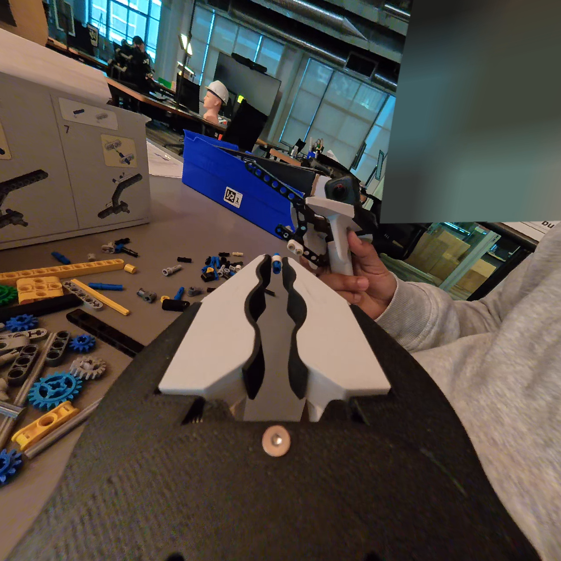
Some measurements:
**What depth does the camera see pixel (111,499) at?**
Roughly 42mm.

**How far apart, point to point, are pixel (125,288) and pixel (372,210)?**
I'd say 2532mm.

**How far into the scene is pixel (24,213), counting from the camera?**
Maybe 200mm.

**I'd like the distance from the camera to pixel (372,210).**
The camera is 2390mm from pixel (372,210).

**Do you think pixel (236,197) or pixel (248,119) is closer to the camera?**
The closer one is pixel (236,197).

